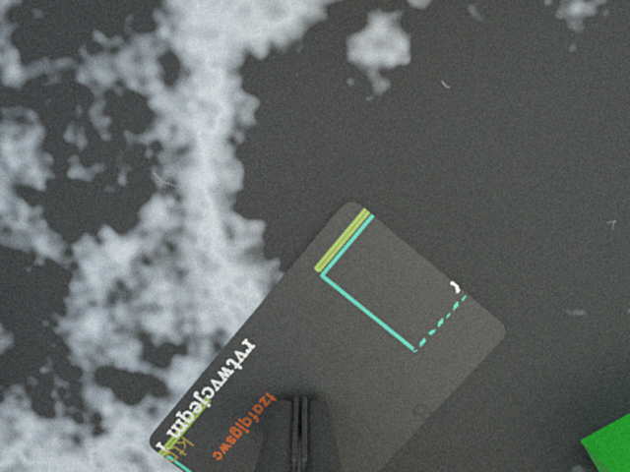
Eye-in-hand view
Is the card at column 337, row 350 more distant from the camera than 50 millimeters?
Yep.

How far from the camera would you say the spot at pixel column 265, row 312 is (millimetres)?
103 millimeters.

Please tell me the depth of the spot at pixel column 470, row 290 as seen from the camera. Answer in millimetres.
103 millimeters.

